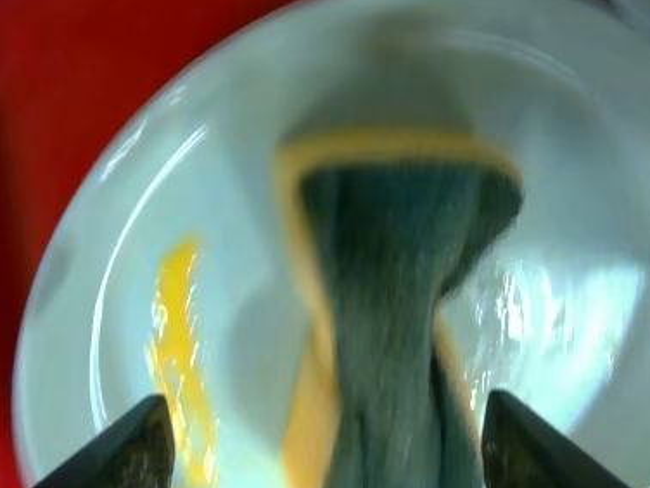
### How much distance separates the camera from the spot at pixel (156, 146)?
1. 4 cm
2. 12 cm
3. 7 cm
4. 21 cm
2. 12 cm

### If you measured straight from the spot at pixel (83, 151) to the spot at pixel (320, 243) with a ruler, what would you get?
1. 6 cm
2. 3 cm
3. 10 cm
1. 6 cm

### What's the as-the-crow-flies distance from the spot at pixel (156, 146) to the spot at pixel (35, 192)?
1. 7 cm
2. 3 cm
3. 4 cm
2. 3 cm

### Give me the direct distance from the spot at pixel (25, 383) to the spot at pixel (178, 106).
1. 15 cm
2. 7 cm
2. 7 cm

